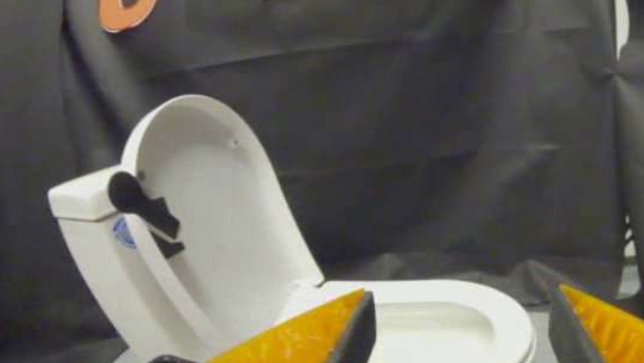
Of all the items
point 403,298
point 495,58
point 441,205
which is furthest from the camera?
point 441,205

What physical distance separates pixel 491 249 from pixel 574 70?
0.694 m

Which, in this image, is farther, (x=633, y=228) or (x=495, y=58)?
(x=495, y=58)

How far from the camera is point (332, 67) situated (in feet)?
3.460

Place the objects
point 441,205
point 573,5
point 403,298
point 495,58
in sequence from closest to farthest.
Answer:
1. point 403,298
2. point 573,5
3. point 495,58
4. point 441,205

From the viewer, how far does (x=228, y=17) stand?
1.032 m

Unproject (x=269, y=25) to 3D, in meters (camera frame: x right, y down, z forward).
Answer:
(-0.186, -0.499, 1.029)

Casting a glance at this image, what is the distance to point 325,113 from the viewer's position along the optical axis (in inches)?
44.09

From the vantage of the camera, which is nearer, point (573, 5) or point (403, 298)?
point (403, 298)

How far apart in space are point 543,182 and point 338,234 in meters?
0.690

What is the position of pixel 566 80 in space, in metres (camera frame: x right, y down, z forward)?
(0.639, -0.314, 0.835)

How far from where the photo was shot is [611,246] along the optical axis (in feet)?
2.819

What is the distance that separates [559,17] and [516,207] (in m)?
0.670

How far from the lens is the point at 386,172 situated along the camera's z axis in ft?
3.805

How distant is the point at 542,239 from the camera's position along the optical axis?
1.037m

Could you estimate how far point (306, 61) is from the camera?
105.9 cm

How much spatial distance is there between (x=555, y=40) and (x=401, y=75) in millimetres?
452

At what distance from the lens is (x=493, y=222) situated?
109.7 cm

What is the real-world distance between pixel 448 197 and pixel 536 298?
0.501 metres

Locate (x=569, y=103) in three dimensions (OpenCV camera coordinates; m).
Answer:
(0.651, -0.238, 0.843)

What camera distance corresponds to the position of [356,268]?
1.292 metres

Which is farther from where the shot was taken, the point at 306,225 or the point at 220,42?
the point at 306,225

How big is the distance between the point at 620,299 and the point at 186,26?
1688 millimetres
